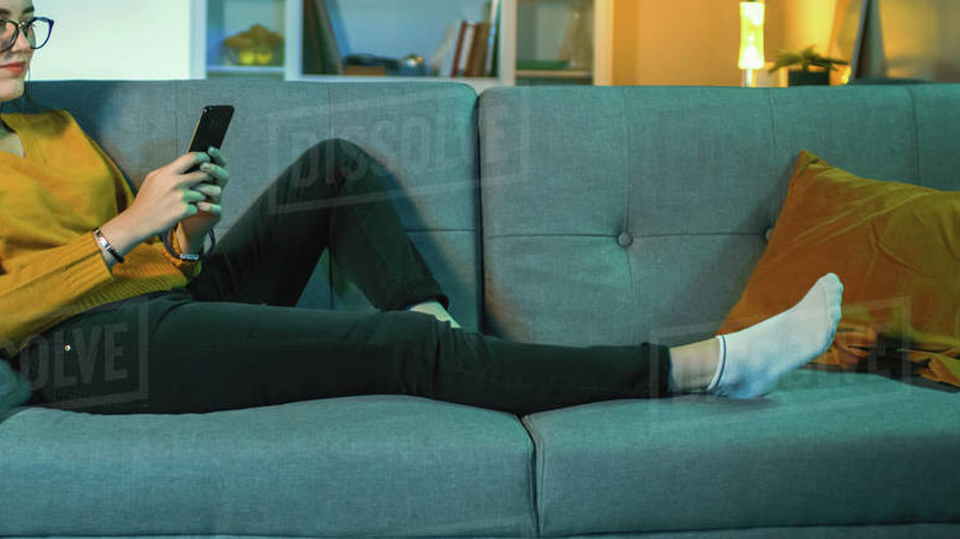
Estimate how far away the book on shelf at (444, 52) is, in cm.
485.2
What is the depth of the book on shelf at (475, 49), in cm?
478.1
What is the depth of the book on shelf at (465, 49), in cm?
480.9
